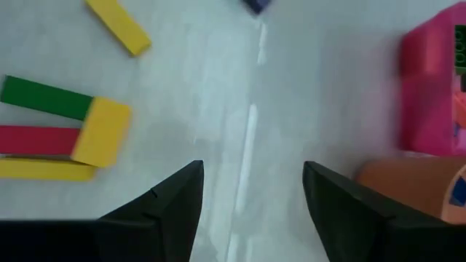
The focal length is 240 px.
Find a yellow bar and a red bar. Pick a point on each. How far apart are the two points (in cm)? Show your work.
Yellow bar: at (127, 30), depth ≈ 23.1 cm
Red bar: at (25, 140), depth ≈ 21.0 cm
Difference in the image plane ≈ 13.5 cm
Depth difference = 23.1 − 21.0 = 2.1 cm
Total distance = √(difference in the image plane² + depth difference²) = √(13.5² + 2.1²) = 13.7 cm
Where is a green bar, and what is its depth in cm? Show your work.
Position in the image: (26, 94)
Edge pixels: (43, 110), (49, 86)
Span in the image = √((49 − 43)² + (110 − 86)²) = 25 px
Physical span ≈ 2.3 cm
Distance = focal length × physical span / span in the image = 240 × 2.3 / 25 = 22.1 cm
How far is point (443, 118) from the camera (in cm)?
27.5
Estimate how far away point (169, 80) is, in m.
0.254
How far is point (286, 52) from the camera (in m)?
0.287
